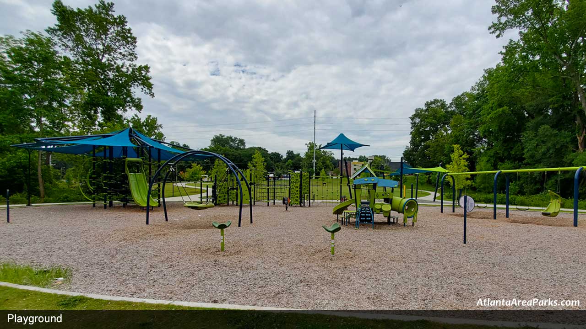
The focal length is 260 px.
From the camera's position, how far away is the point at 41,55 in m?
15.1

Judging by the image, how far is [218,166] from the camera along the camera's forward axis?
1988 cm

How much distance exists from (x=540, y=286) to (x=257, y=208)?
1133 cm

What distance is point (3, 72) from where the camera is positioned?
1421 cm

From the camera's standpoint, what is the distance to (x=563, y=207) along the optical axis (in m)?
15.1

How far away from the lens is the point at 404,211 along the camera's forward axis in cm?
891

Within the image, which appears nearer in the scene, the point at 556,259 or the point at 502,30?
the point at 556,259

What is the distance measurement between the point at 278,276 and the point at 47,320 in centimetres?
280

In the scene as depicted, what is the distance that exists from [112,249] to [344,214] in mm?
7237

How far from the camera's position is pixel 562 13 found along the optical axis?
19.2m

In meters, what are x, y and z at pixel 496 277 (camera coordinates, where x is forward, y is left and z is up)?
(4.35, -3.34, -1.86)

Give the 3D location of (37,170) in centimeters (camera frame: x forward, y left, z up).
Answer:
(1639, 1584, -38)

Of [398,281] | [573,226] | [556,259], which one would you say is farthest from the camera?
[573,226]

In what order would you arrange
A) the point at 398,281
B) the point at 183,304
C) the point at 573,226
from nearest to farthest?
the point at 183,304
the point at 398,281
the point at 573,226

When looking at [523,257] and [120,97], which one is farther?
[120,97]

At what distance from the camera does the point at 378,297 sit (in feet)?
11.6

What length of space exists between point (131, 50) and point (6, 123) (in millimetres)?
11808

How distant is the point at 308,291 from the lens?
3717 millimetres

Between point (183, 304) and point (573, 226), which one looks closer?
point (183, 304)

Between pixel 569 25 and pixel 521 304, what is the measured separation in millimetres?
25431

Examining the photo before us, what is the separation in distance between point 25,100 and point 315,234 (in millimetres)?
18120

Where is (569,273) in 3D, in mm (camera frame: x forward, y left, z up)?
(4609, -4821, -1910)

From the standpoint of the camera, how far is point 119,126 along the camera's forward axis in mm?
18000
